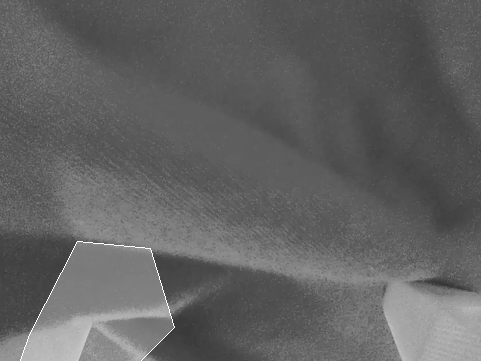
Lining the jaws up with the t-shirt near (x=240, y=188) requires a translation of 0.0 cm to the right and 3.9 cm up.
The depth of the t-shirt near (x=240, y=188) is 7.3 cm.
